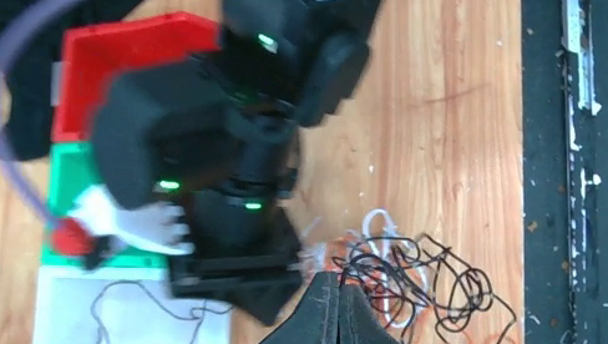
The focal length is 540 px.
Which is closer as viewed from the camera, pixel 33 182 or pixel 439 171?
pixel 439 171

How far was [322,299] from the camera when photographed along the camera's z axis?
0.391 feet

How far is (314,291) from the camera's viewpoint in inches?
5.01

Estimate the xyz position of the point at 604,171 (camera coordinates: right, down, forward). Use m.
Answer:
(0.254, -0.001, 0.438)

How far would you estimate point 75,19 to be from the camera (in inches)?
24.85

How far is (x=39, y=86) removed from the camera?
0.610 m

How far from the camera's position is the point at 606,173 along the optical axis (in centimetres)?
43.7

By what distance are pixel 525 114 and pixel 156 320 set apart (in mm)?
416

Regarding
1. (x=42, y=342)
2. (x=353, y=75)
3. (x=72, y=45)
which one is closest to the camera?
(x=353, y=75)

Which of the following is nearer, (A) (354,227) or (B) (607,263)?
(B) (607,263)

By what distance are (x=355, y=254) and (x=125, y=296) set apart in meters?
0.257

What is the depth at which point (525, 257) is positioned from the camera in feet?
1.475

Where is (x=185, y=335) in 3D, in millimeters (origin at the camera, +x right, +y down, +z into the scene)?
(-120, 166, 542)

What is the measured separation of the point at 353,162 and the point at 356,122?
0.040 metres

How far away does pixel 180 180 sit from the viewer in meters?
0.284

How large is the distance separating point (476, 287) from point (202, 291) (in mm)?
238

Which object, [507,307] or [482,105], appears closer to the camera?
[507,307]

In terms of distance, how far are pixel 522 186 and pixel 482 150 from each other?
0.157 ft

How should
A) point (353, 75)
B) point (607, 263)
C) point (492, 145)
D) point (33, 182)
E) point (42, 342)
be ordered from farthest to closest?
point (33, 182) > point (42, 342) > point (492, 145) > point (607, 263) > point (353, 75)

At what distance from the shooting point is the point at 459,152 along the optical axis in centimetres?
48.7

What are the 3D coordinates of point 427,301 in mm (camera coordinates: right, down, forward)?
(111, 115, 467)

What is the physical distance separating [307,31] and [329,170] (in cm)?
26.9

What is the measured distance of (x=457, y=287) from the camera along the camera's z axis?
1.509ft
